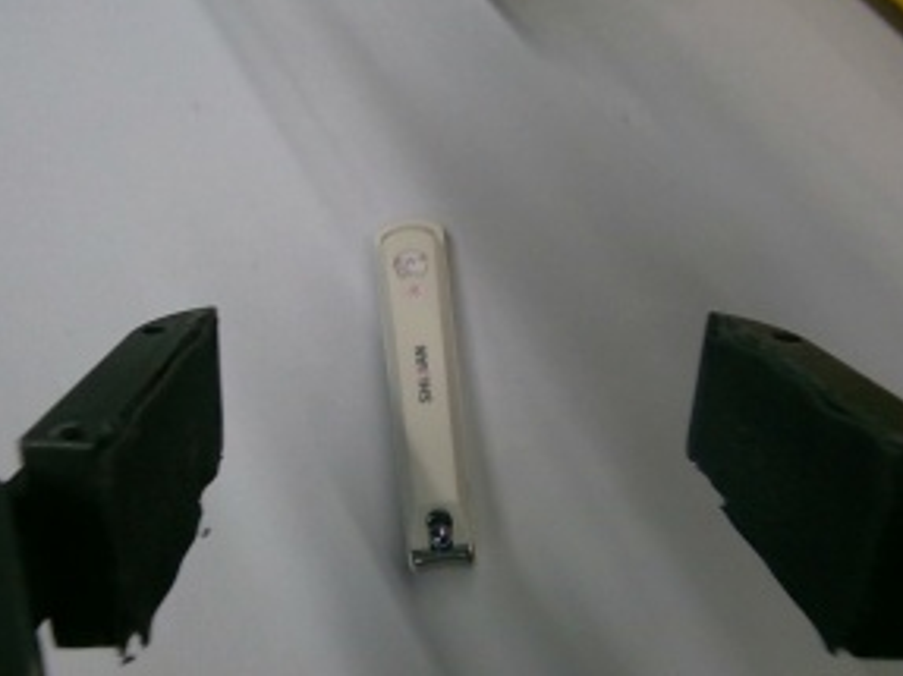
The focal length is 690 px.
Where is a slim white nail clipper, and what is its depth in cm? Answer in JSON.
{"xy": [416, 312], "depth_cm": 14.1}
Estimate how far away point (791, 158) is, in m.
0.154
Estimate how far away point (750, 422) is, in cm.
8.4
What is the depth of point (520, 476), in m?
0.134
